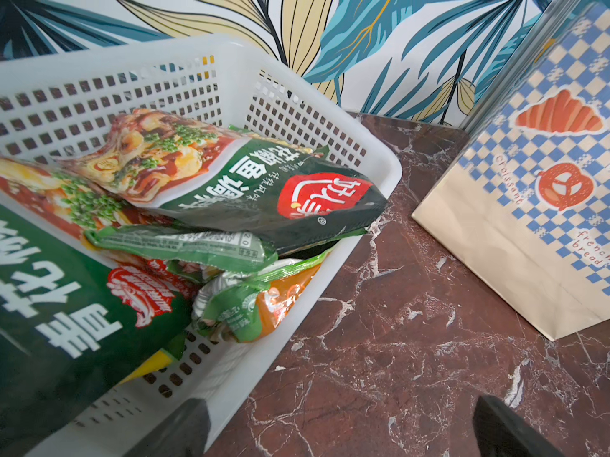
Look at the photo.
Q: Which way and how far, horizontally and vertically, to line the fingers up with the white basket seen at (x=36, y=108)?
A: Left by 9.1 in and up by 3.2 in
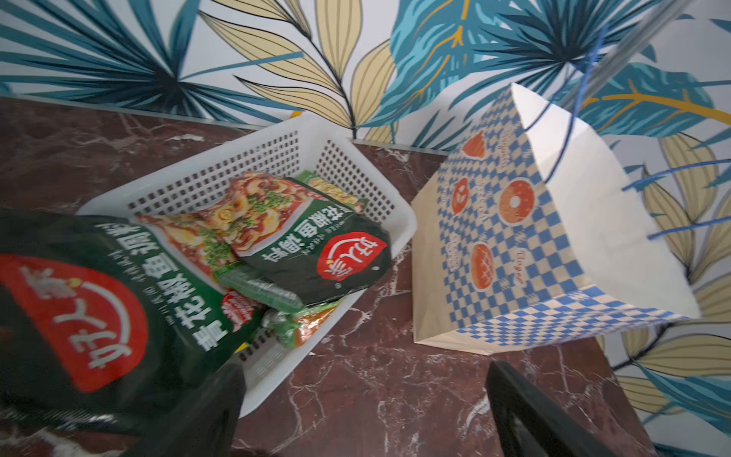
Q: Which way and how far, horizontally and vertically, to line the fingers up with the white basket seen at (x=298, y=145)?
A: Left by 4.6 in and up by 0.2 in
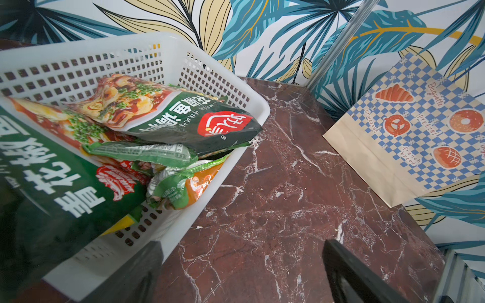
Q: Which way and how far, horizontally and vertically, to line the fingers up with the green packet seen at (x=169, y=155)?
A: Left by 2.7 in and up by 0.5 in
